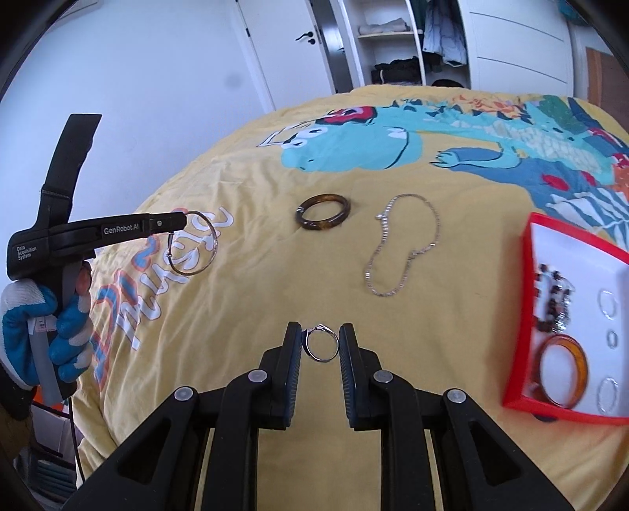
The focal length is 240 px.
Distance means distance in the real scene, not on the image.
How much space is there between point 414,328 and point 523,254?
0.158 metres

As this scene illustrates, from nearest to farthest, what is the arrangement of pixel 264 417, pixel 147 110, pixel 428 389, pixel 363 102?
pixel 264 417, pixel 428 389, pixel 363 102, pixel 147 110

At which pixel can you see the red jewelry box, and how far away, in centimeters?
[523, 315], 15.8 centimeters

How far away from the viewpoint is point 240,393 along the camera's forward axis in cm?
6.8

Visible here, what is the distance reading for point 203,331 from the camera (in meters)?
0.244

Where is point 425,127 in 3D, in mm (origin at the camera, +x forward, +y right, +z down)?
(468, 253, -337)

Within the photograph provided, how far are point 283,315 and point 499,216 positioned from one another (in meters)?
0.287

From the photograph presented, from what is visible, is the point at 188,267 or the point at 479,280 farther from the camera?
the point at 188,267

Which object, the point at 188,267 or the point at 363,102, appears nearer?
the point at 188,267

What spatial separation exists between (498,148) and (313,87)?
1699 millimetres

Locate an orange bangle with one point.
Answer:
(563, 372)

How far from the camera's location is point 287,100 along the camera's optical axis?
5.867 feet

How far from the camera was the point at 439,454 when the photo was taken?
54 millimetres

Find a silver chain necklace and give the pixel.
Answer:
[405, 246]

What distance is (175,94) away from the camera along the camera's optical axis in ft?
3.852

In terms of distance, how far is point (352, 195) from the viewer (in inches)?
13.38

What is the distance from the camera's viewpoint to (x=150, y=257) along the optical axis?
374mm

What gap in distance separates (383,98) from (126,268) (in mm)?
944

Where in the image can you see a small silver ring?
(321,346)

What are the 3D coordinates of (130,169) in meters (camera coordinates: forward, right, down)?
(1.070, -1.173, -0.615)

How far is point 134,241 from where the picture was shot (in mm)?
472

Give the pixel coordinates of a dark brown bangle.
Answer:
(323, 211)
